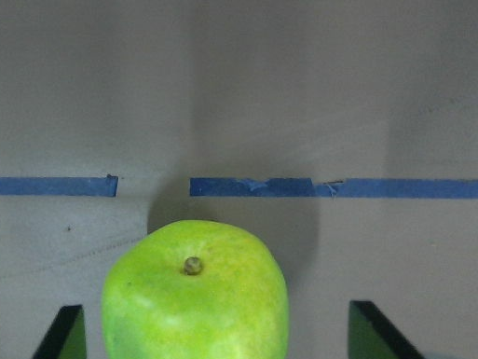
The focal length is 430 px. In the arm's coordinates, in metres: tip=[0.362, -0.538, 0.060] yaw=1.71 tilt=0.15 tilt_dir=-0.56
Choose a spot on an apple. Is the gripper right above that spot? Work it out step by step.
Apple: at (195, 301)
Spot straight below the gripper: (213, 312)
Error right in the picture ~ -0.006 m
Error up in the picture ~ 0.005 m
Picture right, in the arm's axes = (cos(yaw), sin(yaw)) = (cos(1.71), sin(1.71)) = (-0.139, 0.990)
Picture up, in the arm's axes = (-sin(yaw), cos(yaw)) = (-0.990, -0.139)
Move = error right * picture right + error up * picture up = -0.006 * (-0.139, 0.990) + 0.005 * (-0.990, -0.139) = (-0.004, -0.007) m
Target = tip + move = (0.362, -0.538) + (-0.004, -0.007) = (0.358, -0.545) m
Length of the move = sqrt((-0.004)**2 + (-0.007)**2) = 0.008 m
Lined up (within 0.02 m)? 0.008 < 0.02, so yes
